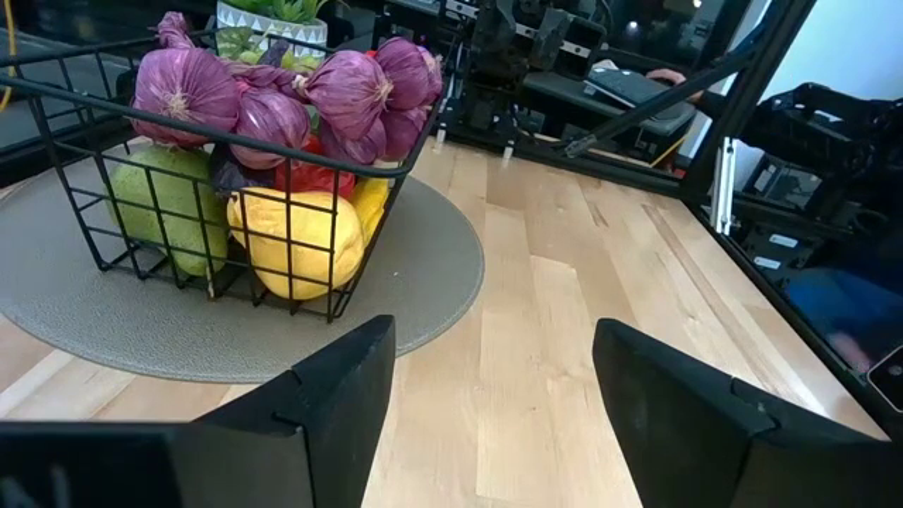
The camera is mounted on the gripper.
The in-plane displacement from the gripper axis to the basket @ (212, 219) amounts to 6.6 inches to the left and 0.8 inches down.
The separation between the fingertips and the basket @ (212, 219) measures 9.9 inches.
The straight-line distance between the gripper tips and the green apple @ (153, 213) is 10.8 inches.
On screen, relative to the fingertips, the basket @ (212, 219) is higher.
